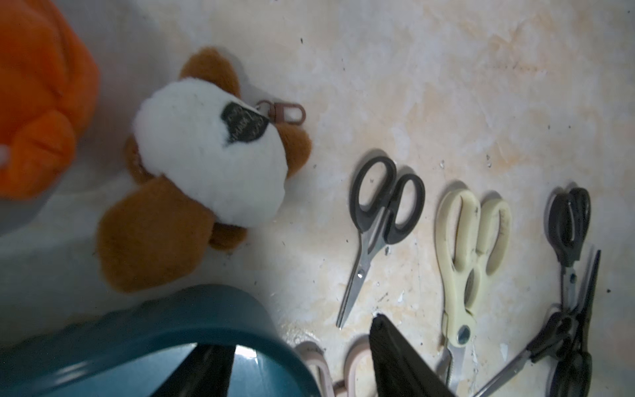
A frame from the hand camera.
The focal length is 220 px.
(1) 0.2 m — is the brown-and-white plush dog at 205,161 closer than that to the camera? Return a boolean.
Solution: True
(2) If I'm looking through this camera, how far away is the spot at 241,58? I need it in meters. Round it. Just the number.
Solution: 0.13
(3) Does the spot at 400,80 or the spot at 85,194 sit farther from the camera?
Solution: spot at 400,80
(4) What's the depth of the spot at 320,32 in this frame? I need it in meters. Round it. Just the number.
Solution: 0.14
(5) Is the spot at 386,112 farther from the camera than the spot at 518,70, or is it the other way around?
Solution: spot at 518,70
(6) What distance is the spot at 566,284 from the camera at? I need it in meters. Round it. Just the number.
Solution: 0.24
(7) Next, the distance between the spot at 241,58 and the spot at 85,194. I need it in meters. Round it. Just the number.
Solution: 0.11
